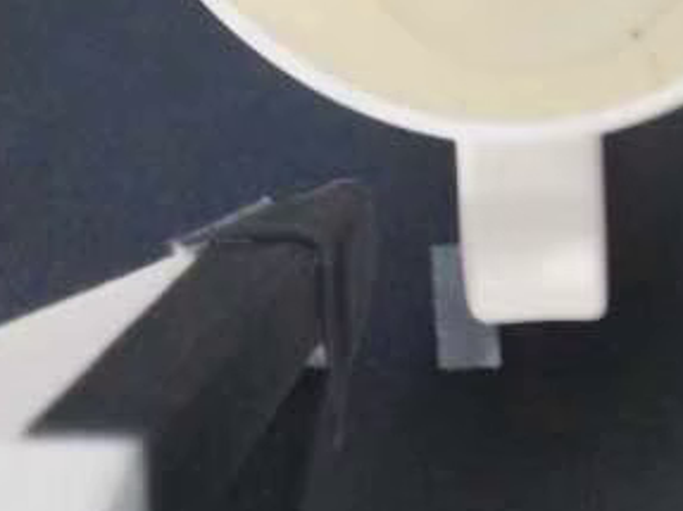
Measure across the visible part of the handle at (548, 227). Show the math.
Real span ~ 1.6 cm
Edges: (460, 231), (605, 226)
Span in the image = sqrt((605 - 460)**2 + (231 - 226)**2) = 145 px
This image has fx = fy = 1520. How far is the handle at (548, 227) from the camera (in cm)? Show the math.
Depth = focal length * real span / span in the image = 1520 * 1.6 / 145 = 16.8 cm
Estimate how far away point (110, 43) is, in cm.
23.1
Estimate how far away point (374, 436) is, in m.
0.232
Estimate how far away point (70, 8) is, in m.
0.231
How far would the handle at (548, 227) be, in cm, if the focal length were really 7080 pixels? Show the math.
Depth = focal length * real span / span in the image = 7080 * 1.6 / 145 = 78.1 cm
